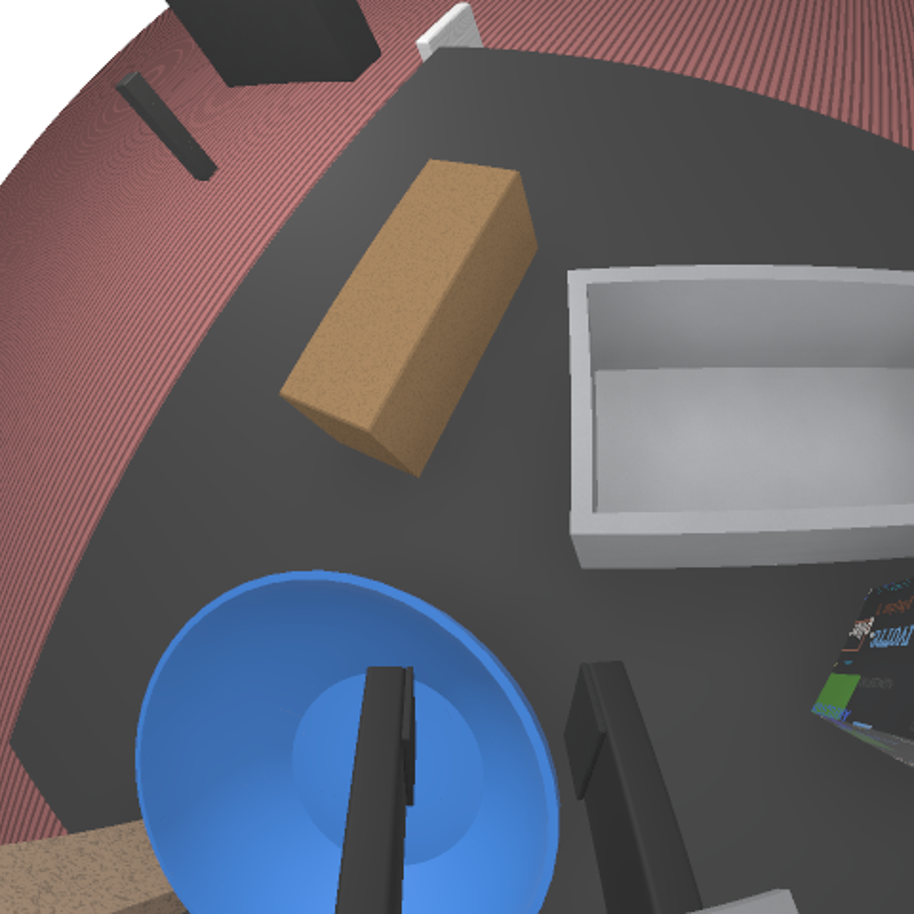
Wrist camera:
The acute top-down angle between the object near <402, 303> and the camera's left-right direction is 63°.
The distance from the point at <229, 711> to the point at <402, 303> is 0.16m.
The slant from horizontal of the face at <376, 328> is 0°.
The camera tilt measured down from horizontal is 65°.
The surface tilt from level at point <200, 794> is 68°.
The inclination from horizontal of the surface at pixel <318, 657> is 46°.
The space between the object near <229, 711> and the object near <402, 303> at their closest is 0.05m.
